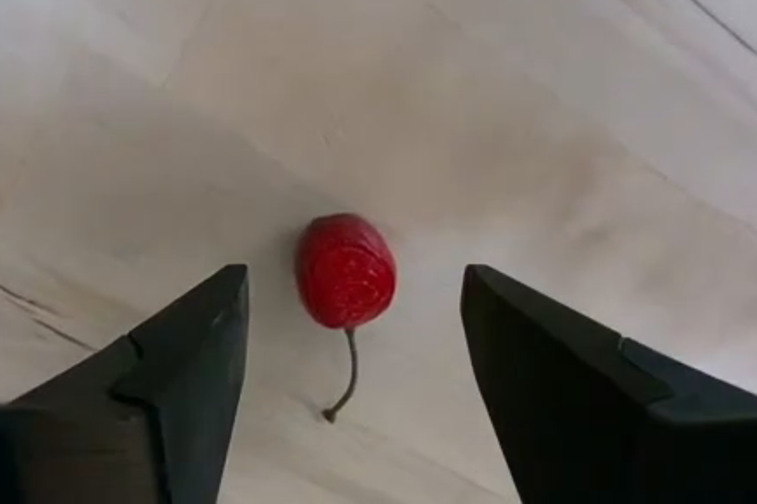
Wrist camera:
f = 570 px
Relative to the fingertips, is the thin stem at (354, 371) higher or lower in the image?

lower

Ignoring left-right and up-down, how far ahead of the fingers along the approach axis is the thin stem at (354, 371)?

1.9 cm

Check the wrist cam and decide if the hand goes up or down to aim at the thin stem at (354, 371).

down

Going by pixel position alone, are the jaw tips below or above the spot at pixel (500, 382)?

above

